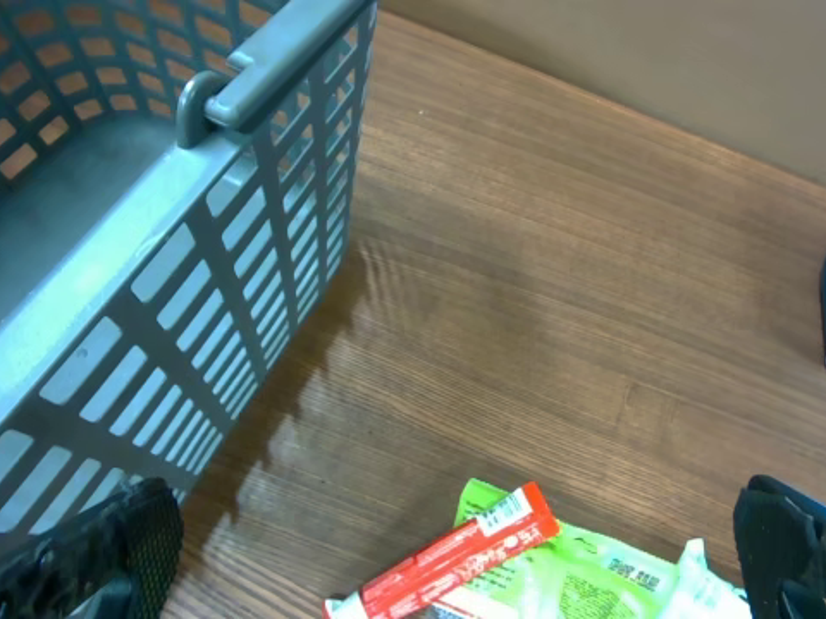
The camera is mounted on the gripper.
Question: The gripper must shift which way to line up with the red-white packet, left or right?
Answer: right

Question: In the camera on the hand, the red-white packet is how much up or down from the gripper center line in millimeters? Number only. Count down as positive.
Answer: 193

